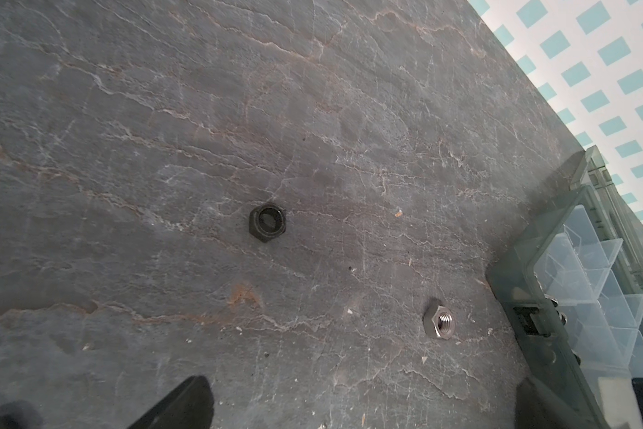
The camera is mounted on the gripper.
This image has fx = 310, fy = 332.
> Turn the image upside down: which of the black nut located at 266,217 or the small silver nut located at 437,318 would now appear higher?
the small silver nut
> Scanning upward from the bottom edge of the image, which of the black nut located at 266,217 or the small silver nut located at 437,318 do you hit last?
the black nut
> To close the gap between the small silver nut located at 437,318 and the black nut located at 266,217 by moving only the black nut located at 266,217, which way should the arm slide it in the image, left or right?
right
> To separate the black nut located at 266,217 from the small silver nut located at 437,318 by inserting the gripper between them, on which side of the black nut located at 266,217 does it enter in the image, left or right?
right
